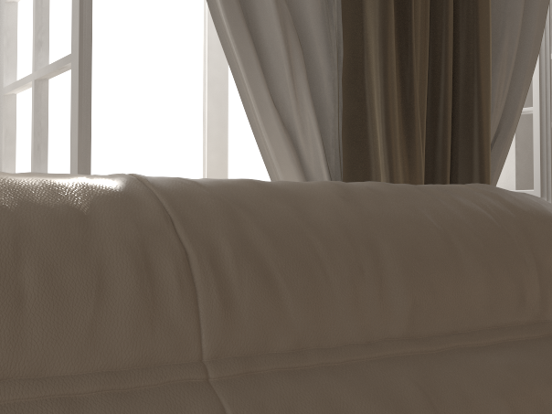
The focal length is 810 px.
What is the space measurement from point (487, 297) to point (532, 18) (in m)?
1.48

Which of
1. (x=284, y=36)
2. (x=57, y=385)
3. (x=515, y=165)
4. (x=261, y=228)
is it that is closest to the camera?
(x=57, y=385)

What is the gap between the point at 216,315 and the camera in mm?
949

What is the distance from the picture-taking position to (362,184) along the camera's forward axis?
1.34 meters

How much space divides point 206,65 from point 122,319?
1.97 m

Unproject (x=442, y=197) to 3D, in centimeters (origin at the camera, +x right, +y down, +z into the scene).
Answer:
(27, -2, 134)

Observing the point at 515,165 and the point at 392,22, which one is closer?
the point at 392,22

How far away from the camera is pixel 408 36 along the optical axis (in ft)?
6.60

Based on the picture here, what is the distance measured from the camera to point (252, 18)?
193 cm

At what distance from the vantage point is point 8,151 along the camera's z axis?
235 cm

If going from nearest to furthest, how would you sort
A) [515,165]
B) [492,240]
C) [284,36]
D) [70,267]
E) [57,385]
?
[57,385] → [70,267] → [492,240] → [284,36] → [515,165]

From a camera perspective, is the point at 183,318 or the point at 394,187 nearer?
the point at 183,318

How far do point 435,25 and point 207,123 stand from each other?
92 cm

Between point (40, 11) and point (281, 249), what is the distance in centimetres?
134

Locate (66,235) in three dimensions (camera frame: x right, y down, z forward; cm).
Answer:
(-24, 3, 91)

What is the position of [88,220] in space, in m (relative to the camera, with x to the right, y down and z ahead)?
(-0.22, 0.02, 0.95)

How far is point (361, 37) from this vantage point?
1973 millimetres

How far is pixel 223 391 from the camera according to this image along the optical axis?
0.91m

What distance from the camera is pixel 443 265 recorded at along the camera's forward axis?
118cm

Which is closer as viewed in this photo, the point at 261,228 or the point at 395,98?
the point at 261,228

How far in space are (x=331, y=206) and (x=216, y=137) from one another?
1.64 m

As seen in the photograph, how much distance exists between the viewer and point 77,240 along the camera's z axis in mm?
913

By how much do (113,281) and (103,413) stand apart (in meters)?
0.15
